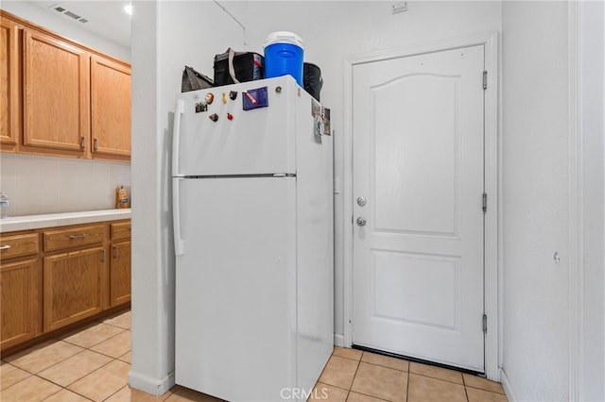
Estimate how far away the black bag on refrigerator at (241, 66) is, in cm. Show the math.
Opposite edges: (213, 66), (263, 66)
Physical size ≈ 28.4 cm
Apparent size = 263 - 213 = 50 px
Focal length ≈ 290 px
Depth = focal length · physical size / apparent size = 290 · 28.4 / 50 = 164.7 cm
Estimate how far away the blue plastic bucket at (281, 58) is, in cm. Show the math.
Opposite edges: (271, 33), (302, 86)
Physical size ≈ 33.9 cm
Apparent size = √((302 - 271)² + (86 - 33)²) = 61 px
Depth = focal length · physical size / apparent size = 290 · 33.9 / 61 = 161.2 cm
